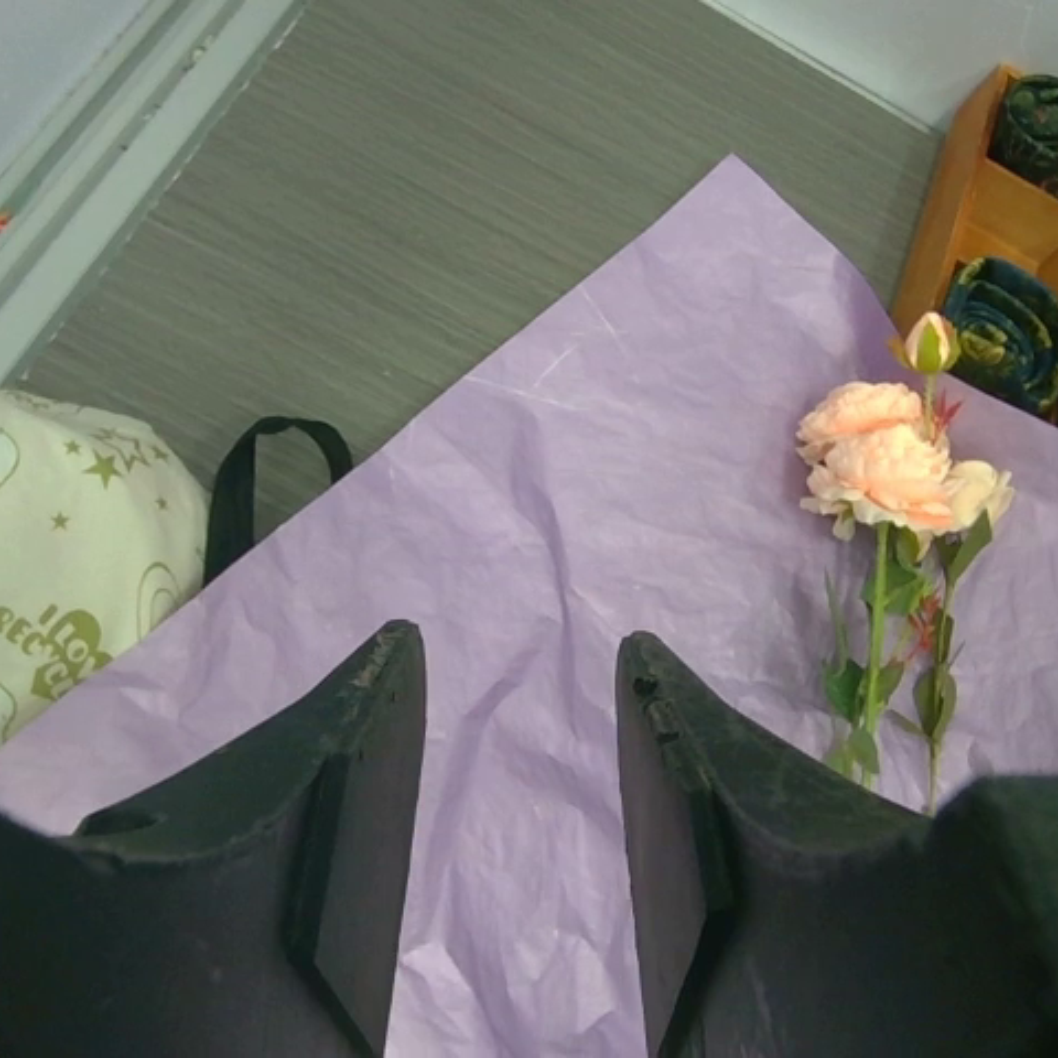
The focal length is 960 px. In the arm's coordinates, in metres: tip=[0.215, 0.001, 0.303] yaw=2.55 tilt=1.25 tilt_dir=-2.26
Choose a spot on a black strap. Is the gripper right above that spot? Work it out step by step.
Black strap: pixel (236, 483)
Spot straight below the gripper: (339, 804)
Error right in the picture ~ -0.056 m
Error up in the picture ~ 0.126 m
Picture right, in the arm's axes = (cos(yaw), sin(yaw)) = (cos(2.55), sin(2.55)) = (-0.830, 0.558)
Picture up, in the arm's axes = (-sin(yaw), cos(yaw)) = (-0.558, -0.830)
Move = error right * picture right + error up * picture up = -0.056 * (-0.830, 0.558) + 0.126 * (-0.558, -0.830) = (-0.024, -0.136) m
Target = tip + move = (0.215, 0.001) + (-0.024, -0.136) = (0.191, -0.135) m
Distance to move = sqrt((-0.024)**2 + (-0.136)**2) = 0.138 m
Lined up (within 0.02 m)? 0.138 >= 0.02, so no
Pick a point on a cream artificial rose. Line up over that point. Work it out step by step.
Cream artificial rose: pixel (865, 406)
Spot straight below the gripper: (339, 804)
Error right in the picture ~ 0.244 m
Error up in the picture ~ 0.196 m
Picture right, in the arm's axes = (cos(yaw), sin(yaw)) = (cos(2.55), sin(2.55)) = (-0.830, 0.558)
Picture up, in the arm's axes = (-sin(yaw), cos(yaw)) = (-0.558, -0.830)
Move = error right * picture right + error up * picture up = 0.244 * (-0.830, 0.558) + 0.196 * (-0.558, -0.830) = (-0.312, -0.027) m
Target = tip + move = (0.215, 0.001) + (-0.312, -0.027) = (-0.097, -0.026) m
Distance to move = sqrt((-0.312)**2 + (-0.027)**2) = 0.313 m
Lined up before moving (within 0.02 m)? 0.313 >= 0.02, so no
